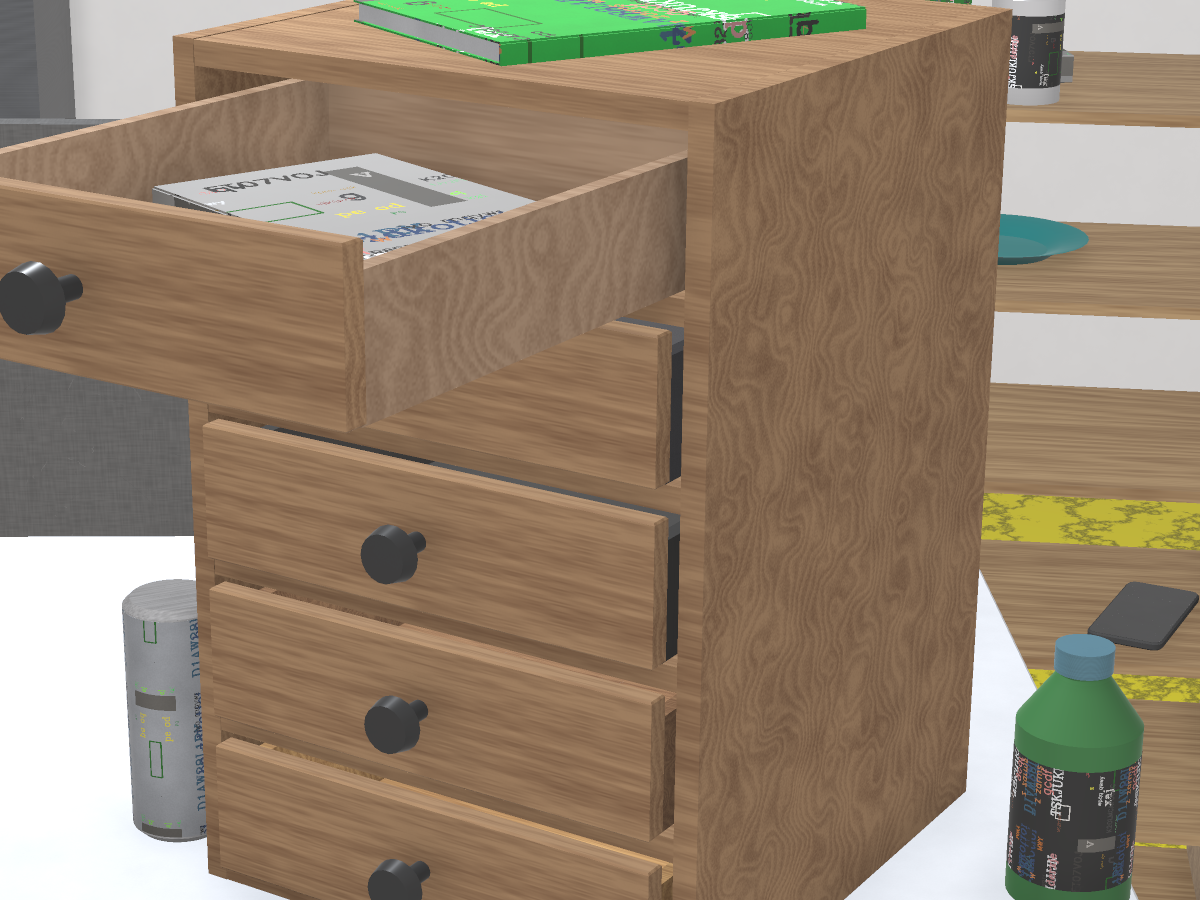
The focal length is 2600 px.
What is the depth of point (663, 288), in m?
1.11
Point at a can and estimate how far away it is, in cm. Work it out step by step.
Pixel: (165, 710)
Opposite edges: (158, 581), (169, 841)
Apparent span = √((169 - 158)² + (841 - 581)²) = 260 px
Physical span ≈ 14.0 cm
Depth = focal length · physical span / apparent span = 2600 · 14.0 / 260 = 140.0 cm
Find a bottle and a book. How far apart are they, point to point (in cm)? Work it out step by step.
Bottle: at (1075, 781), depth ≈ 130.2 cm
Book: at (599, 24), depth ≈ 120.3 cm
Difference across the image ≈ 43.4 cm
Depth difference = 130.2 - 120.3 = 9.9 cm
Distance = √(difference across the image² + depth difference²) = √(43.4² + 9.9²) = 44.5 cm
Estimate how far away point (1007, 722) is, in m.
1.55
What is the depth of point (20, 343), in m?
1.00
